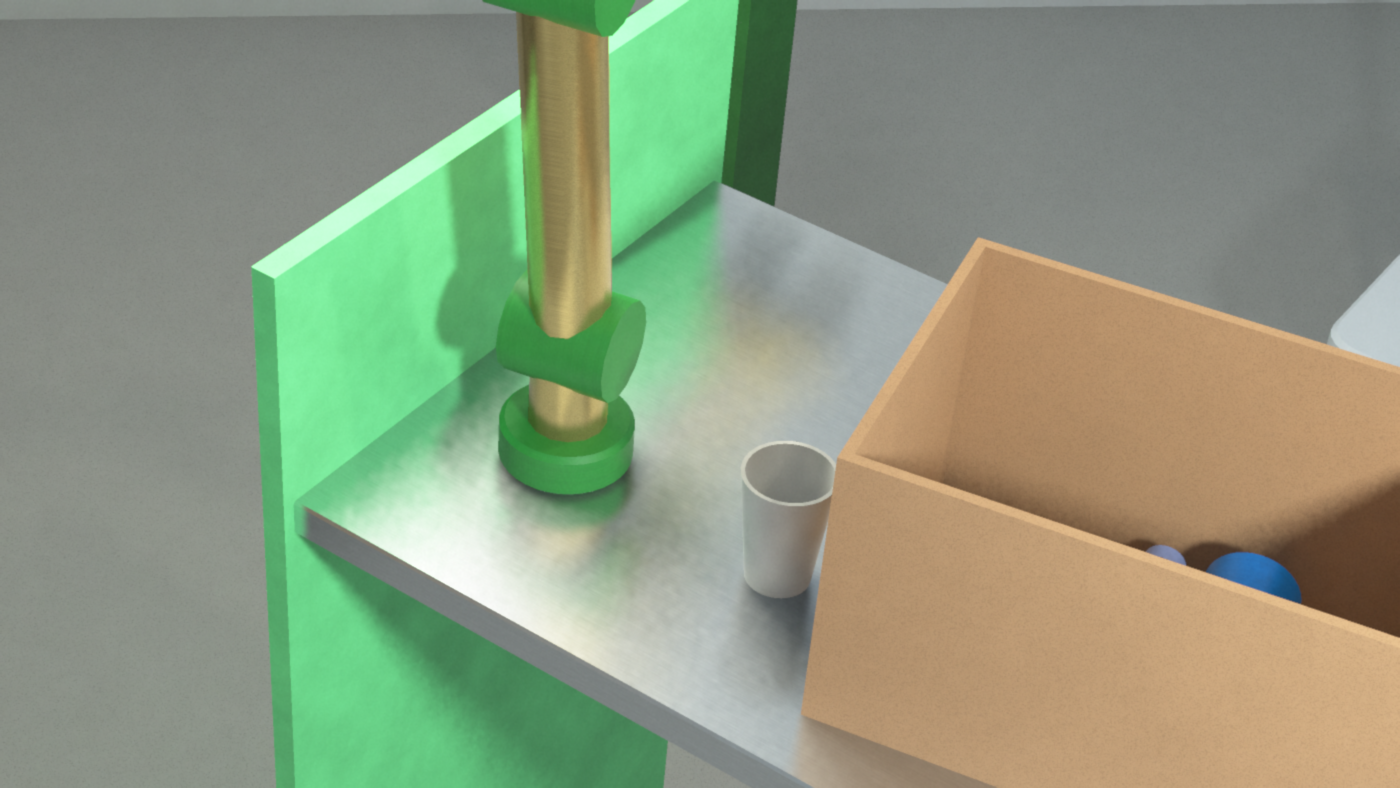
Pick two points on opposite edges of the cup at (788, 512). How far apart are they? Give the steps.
Real size ≈ 10.7 cm
Endpoints: (788, 441), (788, 597)
Apparent size = 597 - 441 = 156 px
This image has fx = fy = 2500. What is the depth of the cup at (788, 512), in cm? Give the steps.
Distance = focal length × real size / apparent size = 2500 × 10.7 / 156 = 171.5 cm
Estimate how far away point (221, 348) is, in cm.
336.3
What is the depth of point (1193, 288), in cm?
363.8
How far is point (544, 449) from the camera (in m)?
1.762
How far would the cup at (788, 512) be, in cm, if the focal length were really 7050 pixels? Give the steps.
Distance = focal length × real size / apparent size = 7050 × 10.7 / 156 = 483.6 cm
